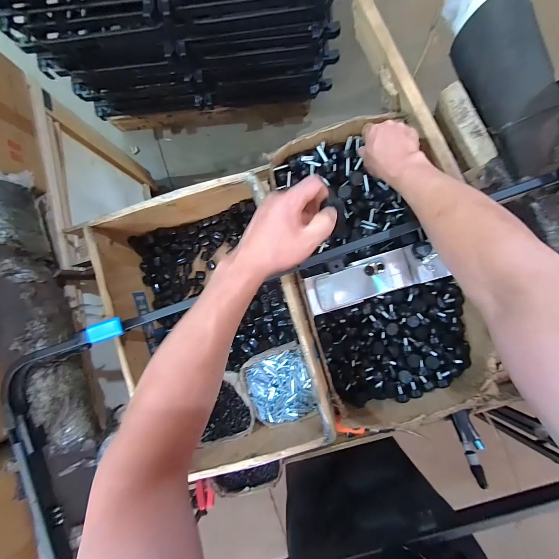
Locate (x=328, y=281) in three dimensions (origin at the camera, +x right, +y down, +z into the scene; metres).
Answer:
(0.107, 0.005, 0.574)

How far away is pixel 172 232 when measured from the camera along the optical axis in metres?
0.64

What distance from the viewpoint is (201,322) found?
0.30 meters

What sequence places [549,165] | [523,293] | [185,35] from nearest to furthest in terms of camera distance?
[523,293], [549,165], [185,35]

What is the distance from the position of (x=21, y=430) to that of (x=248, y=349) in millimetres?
427

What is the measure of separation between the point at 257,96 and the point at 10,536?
5.012 feet

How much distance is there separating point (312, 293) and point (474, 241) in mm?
327

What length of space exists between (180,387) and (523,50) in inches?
29.58

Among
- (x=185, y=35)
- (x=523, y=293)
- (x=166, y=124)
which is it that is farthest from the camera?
(x=166, y=124)

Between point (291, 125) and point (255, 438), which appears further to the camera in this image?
point (291, 125)

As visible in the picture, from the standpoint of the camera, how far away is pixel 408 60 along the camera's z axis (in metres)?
1.33

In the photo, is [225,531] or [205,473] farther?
[225,531]

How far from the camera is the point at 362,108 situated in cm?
123.5

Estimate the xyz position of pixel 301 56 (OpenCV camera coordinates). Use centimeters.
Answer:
(8.3, -85.9, 102.0)

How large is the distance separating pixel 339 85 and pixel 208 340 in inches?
53.93

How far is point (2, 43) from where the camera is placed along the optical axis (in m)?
0.80

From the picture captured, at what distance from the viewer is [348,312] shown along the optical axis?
0.59 meters

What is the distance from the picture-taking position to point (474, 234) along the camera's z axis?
29.6cm

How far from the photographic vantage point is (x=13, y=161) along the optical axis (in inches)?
24.21

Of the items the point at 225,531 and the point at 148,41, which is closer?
the point at 148,41

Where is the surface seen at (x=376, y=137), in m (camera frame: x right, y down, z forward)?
(0.166, -0.244, 0.456)

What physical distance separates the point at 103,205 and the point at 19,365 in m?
0.71

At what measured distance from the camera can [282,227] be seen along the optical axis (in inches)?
12.41
